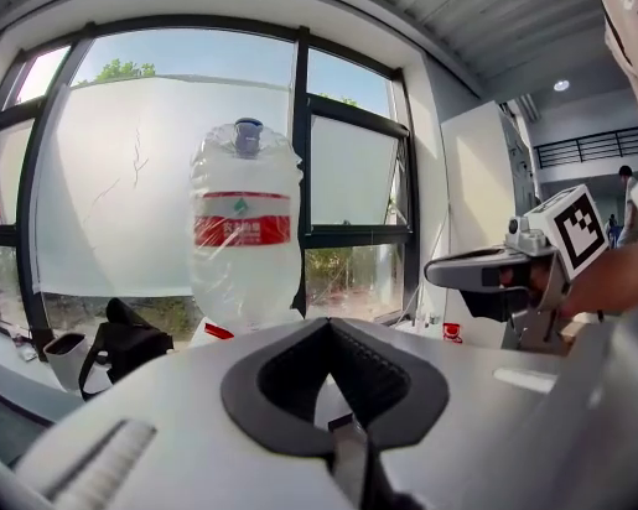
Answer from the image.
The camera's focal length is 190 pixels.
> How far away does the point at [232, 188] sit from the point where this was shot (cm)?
Close to 31.2 cm.
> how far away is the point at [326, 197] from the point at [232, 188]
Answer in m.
approx 0.824 m
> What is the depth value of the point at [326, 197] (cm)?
I'd say 107.8 cm.
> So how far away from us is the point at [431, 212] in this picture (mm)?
I'd say 1189 mm.
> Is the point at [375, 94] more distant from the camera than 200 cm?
No
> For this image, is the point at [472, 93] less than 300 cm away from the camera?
Yes
